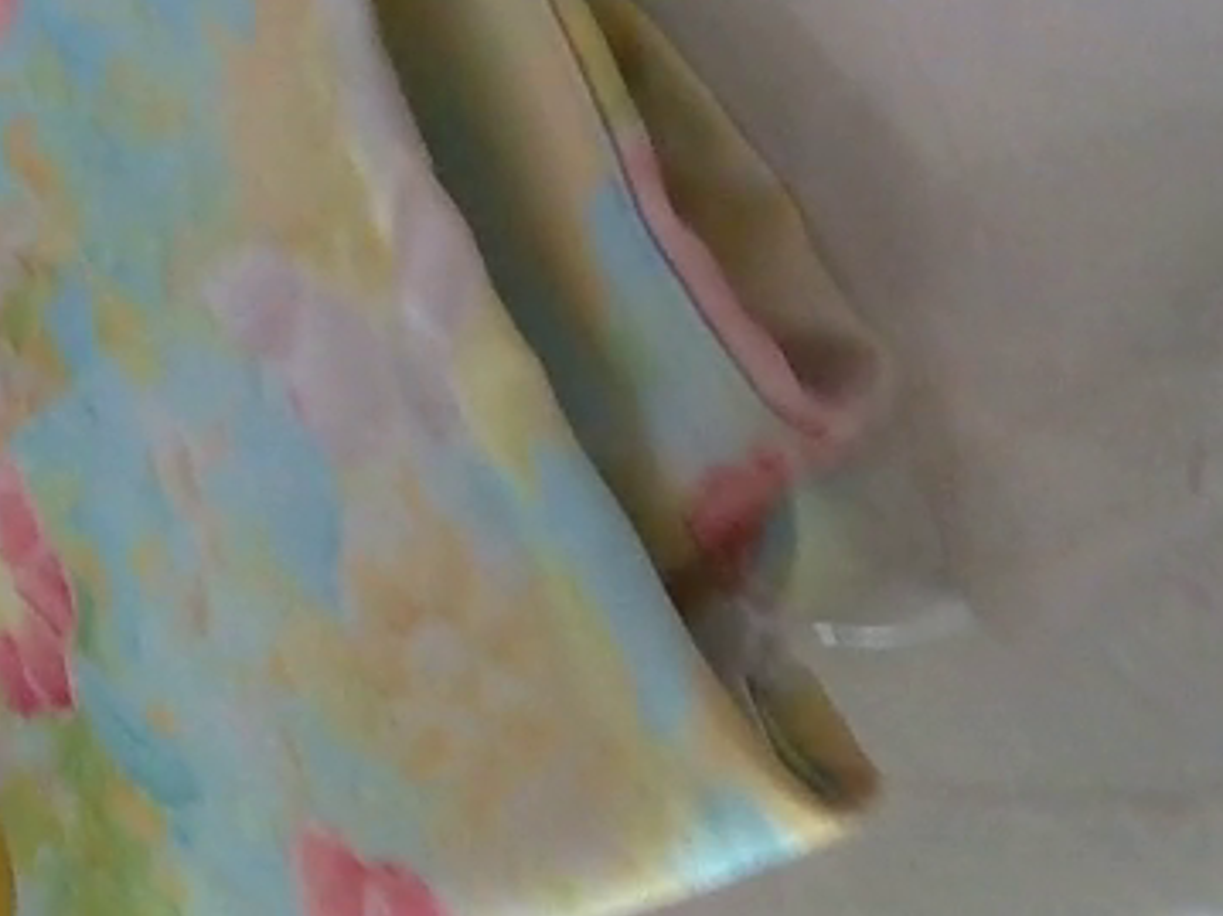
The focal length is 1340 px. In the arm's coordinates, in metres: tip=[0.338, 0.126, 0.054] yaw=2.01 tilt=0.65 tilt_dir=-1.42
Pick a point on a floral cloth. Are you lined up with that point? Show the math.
Floral cloth: pixel (59, 413)
Going straight down, the gripper lands at: (904, 606)
Error right in the picture ≈ -0.104 m
Error up in the picture ≈ 0.005 m
Picture right, in the arm's axes = (cos(yaw), sin(yaw)) = (cos(2.01), sin(2.01)) = (-0.425, 0.905)
Picture up, in the arm's axes = (-sin(yaw), cos(yaw)) = (-0.905, -0.425)
Move = error right × picture right + error up × picture up = -0.104 × (-0.425, 0.905) + 0.005 × (-0.905, -0.425) = (0.040, -0.096) m
Target = tip + move = (0.338, 0.126) + (0.040, -0.096) = (0.378, 0.030) m
Distance to move = √(0.040² + (-0.096)²) = 0.104 m
Lined up (within 0.02 m)? 0.104 ≥ 0.02, so no
